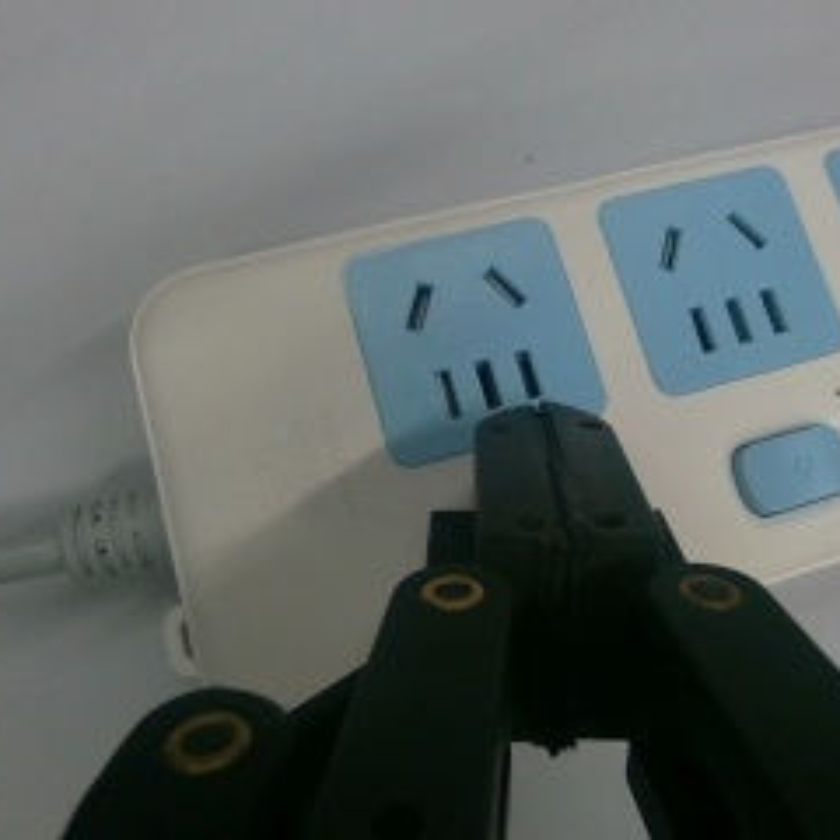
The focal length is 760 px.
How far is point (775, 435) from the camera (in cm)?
12.0
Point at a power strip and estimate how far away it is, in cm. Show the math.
Position in the image: (831, 306)
Edges: (591, 184), (683, 547)
Size in the image = sqrt((683 - 591)^2 + (547 - 184)^2) = 374 px
Actual size ≈ 6.0 cm
Depth = focal length * actual size / size in the image = 760 * 6.0 / 374 = 12.2 cm
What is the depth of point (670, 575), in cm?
7.3
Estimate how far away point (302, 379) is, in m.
0.113
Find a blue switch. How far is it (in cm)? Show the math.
Position in the image: (792, 467)
Edges: (782, 436), (804, 506)
Size in the image = sqrt((804 - 782)^2 + (506 - 436)^2) = 73 px
Actual size ≈ 1.1 cm
Depth = focal length * actual size / size in the image = 760 * 1.1 / 73 = 11.5 cm
